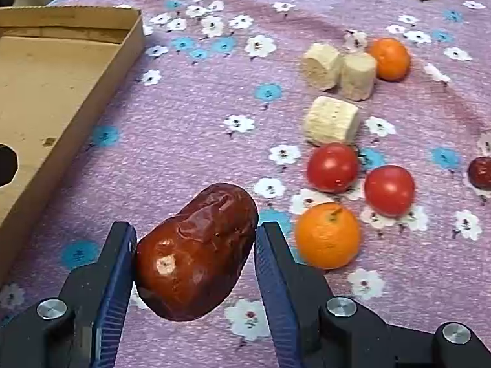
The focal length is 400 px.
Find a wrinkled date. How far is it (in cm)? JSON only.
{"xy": [195, 255], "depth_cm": 10.6}
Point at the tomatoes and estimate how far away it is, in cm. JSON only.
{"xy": [389, 191], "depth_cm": 20.3}
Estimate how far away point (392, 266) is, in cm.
19.1
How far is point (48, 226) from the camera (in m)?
0.25
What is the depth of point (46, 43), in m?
0.40
